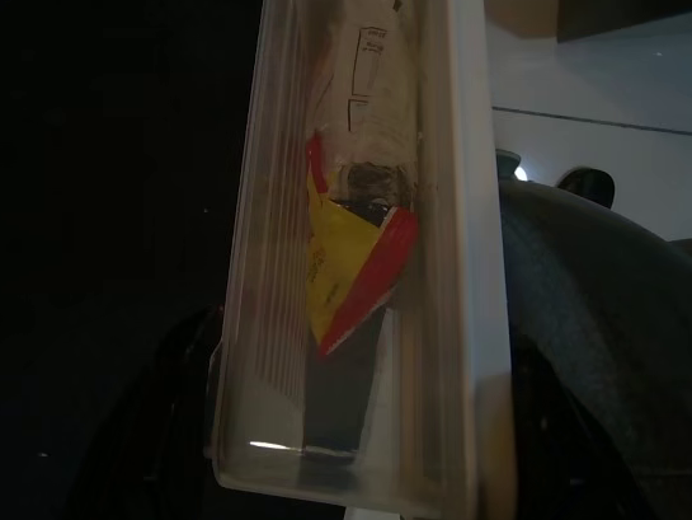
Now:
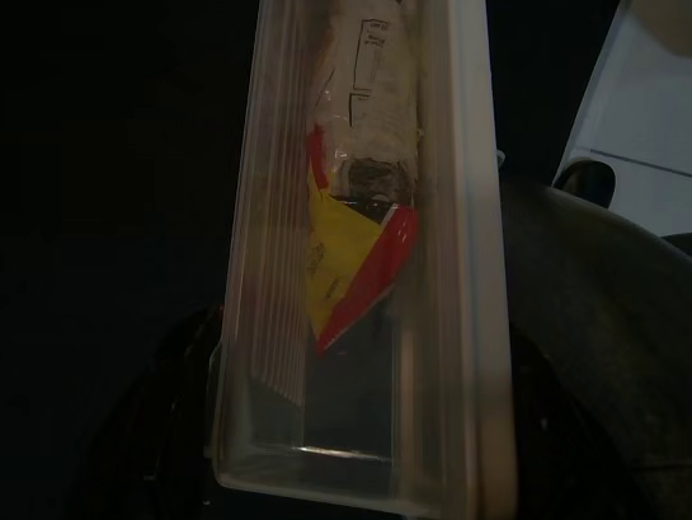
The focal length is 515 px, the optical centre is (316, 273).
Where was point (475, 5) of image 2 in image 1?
moved
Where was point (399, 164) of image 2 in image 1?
moved
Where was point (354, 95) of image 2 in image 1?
moved
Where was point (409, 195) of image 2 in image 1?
moved
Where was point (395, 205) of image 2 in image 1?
moved
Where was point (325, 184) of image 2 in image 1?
moved
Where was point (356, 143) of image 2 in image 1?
moved
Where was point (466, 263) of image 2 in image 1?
moved
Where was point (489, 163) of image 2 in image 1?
moved
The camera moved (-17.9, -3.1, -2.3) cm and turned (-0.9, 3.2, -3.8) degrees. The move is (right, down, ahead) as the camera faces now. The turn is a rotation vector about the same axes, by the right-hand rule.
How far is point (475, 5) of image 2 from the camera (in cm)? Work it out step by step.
In image 1: it moved, so can't triangulate
Depth by eye ≈ 12.3 cm
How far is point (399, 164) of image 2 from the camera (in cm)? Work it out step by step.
In image 1: it moved, so can't triangulate
Depth by eye ≈ 13.6 cm
